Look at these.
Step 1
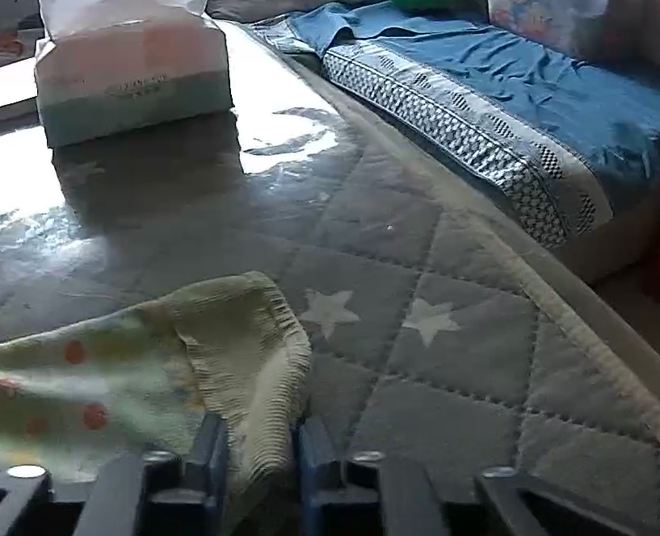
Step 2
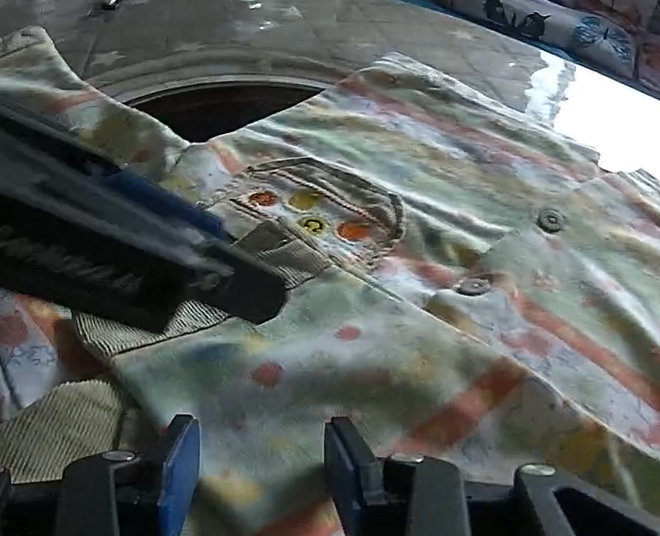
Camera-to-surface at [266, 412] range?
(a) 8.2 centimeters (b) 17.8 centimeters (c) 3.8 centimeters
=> b
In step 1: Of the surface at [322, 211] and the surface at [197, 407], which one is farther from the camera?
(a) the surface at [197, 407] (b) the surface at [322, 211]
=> b
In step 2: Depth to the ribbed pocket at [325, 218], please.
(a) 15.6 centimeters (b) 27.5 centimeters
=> b
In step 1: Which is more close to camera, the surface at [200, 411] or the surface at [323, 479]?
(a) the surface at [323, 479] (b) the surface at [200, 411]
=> a
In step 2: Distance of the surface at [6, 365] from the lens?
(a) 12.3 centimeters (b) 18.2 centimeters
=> b
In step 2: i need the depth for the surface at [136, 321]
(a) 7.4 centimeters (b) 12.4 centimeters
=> b
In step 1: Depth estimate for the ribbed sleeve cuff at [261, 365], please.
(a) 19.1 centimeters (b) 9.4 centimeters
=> a
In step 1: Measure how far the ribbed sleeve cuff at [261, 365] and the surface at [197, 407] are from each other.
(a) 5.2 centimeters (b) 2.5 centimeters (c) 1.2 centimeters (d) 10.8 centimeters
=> b
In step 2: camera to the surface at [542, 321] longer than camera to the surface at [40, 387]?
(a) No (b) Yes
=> b
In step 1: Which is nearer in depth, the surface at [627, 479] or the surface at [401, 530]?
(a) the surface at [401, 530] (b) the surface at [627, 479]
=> a
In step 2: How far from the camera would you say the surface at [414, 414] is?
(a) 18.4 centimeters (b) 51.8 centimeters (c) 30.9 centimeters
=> a
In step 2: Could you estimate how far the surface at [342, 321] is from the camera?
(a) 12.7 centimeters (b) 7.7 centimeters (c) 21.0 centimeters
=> c
